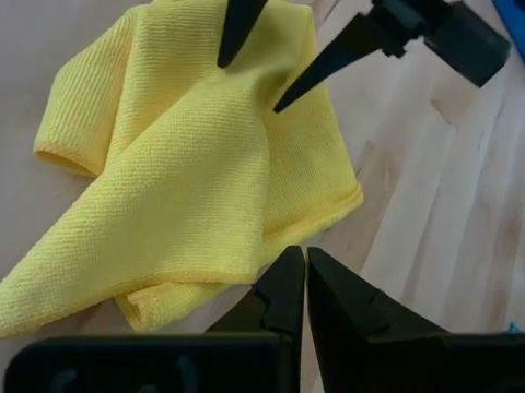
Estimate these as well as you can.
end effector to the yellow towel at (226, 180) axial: 6 centimeters
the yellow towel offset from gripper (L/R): left 3 centimeters
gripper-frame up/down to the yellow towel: up 1 centimeter
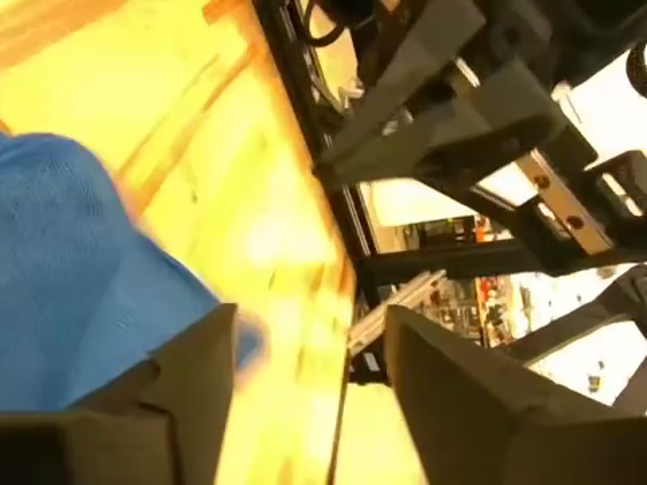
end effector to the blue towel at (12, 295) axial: 4 centimeters
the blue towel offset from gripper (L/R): left 10 centimeters
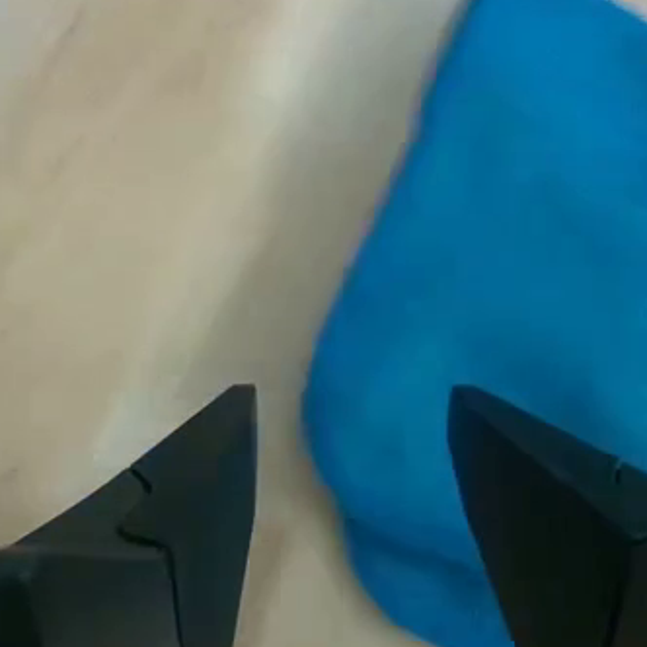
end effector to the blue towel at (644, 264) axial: 4 centimeters
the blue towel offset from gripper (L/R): right 7 centimeters
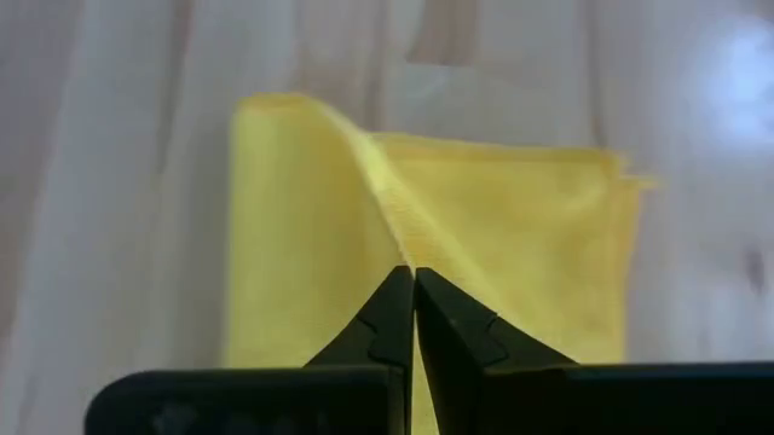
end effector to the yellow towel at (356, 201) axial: 6 centimeters
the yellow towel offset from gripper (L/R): left 2 centimeters
